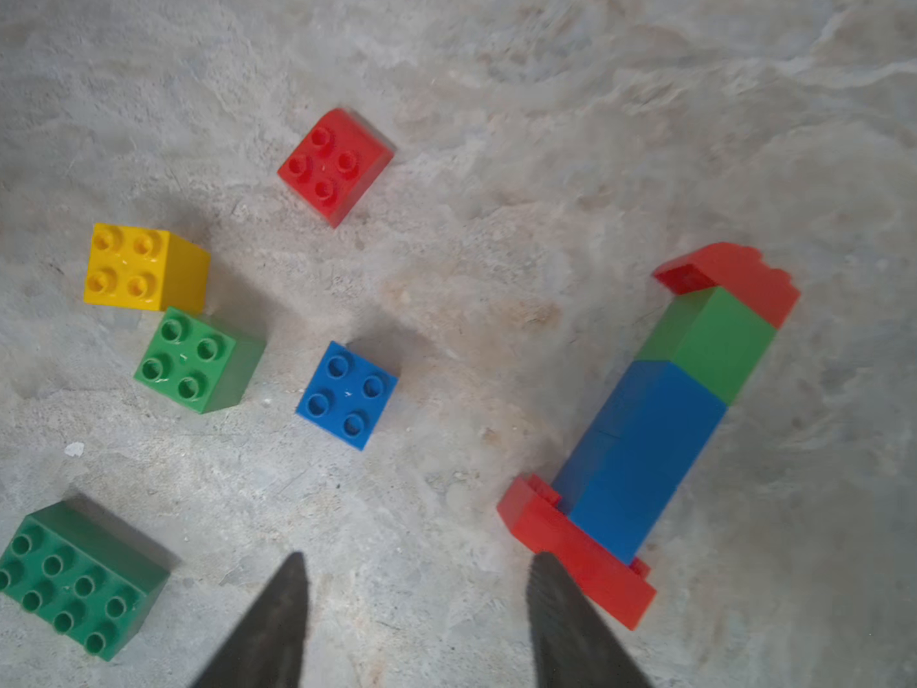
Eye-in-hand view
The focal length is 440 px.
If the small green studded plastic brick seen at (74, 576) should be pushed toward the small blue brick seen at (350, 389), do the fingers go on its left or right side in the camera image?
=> left
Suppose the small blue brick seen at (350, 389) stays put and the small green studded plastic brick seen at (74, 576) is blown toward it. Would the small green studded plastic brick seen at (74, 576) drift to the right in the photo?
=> yes
